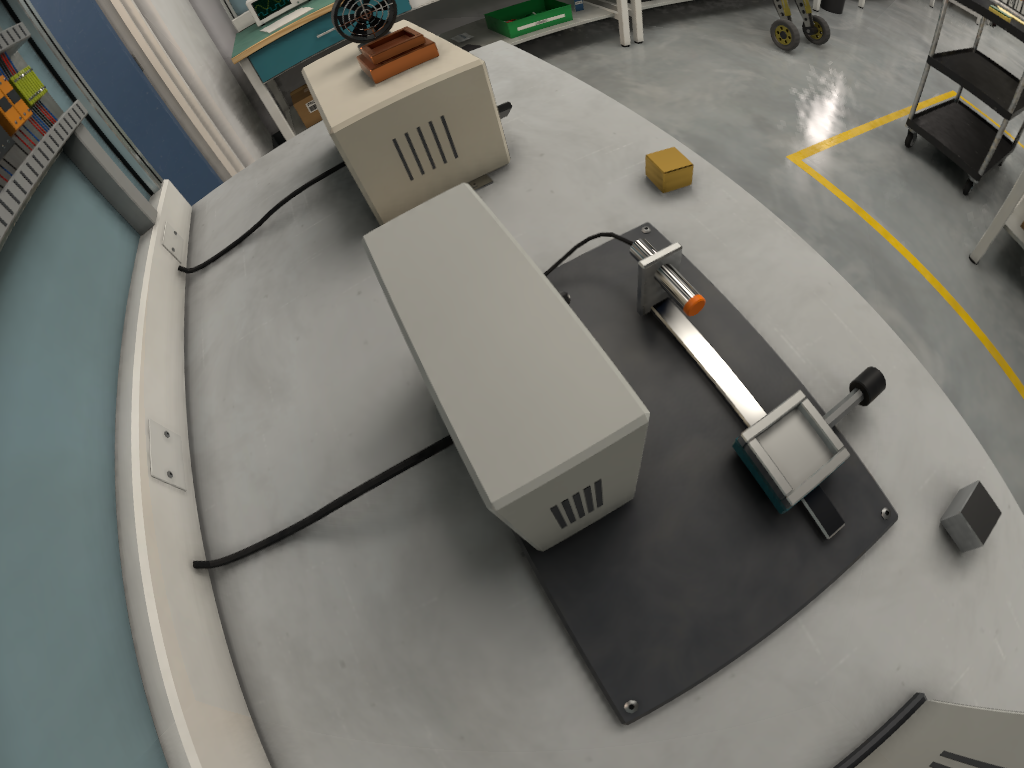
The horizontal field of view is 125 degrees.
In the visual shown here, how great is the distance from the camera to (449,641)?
30.9 centimetres

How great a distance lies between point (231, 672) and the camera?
307 mm

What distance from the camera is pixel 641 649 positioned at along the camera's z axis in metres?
0.271

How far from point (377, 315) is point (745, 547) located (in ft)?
1.301

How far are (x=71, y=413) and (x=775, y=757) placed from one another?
65.3 cm

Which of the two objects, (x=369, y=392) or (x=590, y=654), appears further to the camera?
(x=369, y=392)

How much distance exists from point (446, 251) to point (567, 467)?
14.3cm

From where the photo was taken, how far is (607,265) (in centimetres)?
42.1

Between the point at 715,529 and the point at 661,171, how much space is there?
0.360 m

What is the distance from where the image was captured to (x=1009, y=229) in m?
0.961

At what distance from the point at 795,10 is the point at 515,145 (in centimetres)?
382.4

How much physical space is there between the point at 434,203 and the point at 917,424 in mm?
431

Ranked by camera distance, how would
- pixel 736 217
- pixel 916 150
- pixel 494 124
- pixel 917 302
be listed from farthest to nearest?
pixel 916 150, pixel 917 302, pixel 494 124, pixel 736 217

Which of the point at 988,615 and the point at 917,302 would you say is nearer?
the point at 988,615

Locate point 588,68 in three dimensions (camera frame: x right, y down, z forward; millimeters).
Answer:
(413, -1703, 2109)

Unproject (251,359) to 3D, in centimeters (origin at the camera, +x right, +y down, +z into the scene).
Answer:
(-29.8, -2.8, 47.9)

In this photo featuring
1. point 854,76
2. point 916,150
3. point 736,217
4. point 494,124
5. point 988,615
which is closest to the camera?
point 988,615

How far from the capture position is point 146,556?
0.962 ft

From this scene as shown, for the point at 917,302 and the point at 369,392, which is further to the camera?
the point at 917,302

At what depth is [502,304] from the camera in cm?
23.3

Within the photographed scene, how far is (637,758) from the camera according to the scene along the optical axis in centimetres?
24.3

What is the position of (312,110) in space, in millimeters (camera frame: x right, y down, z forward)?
(-1001, -1372, 1925)

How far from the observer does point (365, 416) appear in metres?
0.412
